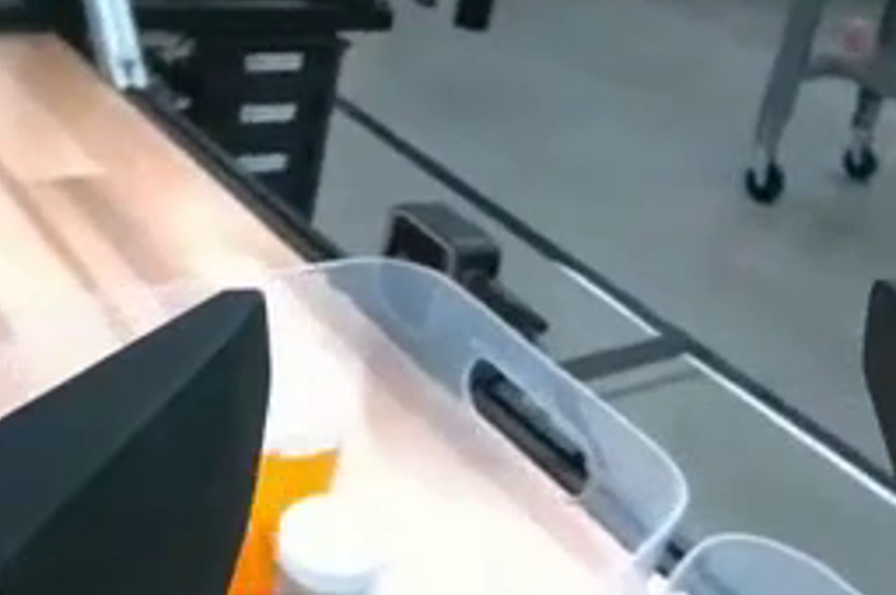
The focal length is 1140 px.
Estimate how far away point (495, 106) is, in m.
3.802
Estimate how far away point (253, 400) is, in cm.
9.9
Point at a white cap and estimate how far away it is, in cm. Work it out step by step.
Pixel: (327, 547)
Edges: (278, 544), (376, 544)
Size in pixels = 376 - 278 = 98 px
Real size: about 2.4 cm
Depth = focal length * real size / size in pixels = 1140 * 2.4 / 98 = 27.9 cm
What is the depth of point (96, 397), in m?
0.081
